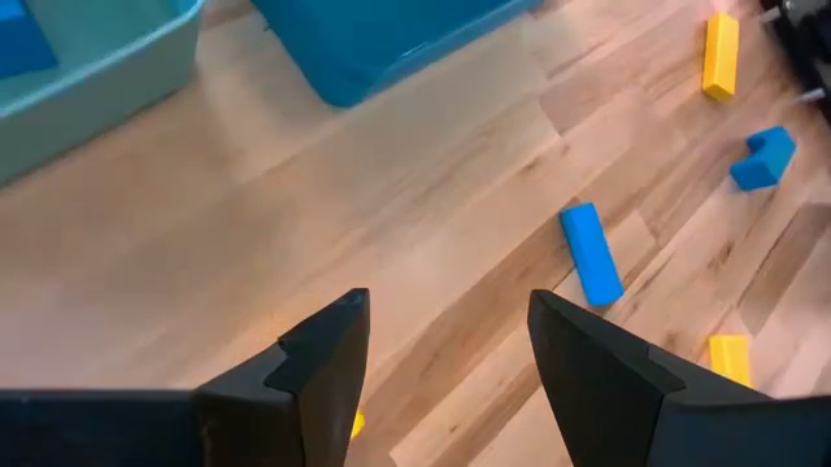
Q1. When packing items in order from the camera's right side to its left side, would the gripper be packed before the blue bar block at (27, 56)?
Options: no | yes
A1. yes

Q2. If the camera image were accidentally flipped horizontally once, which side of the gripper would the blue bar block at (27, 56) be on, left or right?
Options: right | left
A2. right

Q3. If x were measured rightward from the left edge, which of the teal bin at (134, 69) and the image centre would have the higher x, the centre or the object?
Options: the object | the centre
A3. the centre

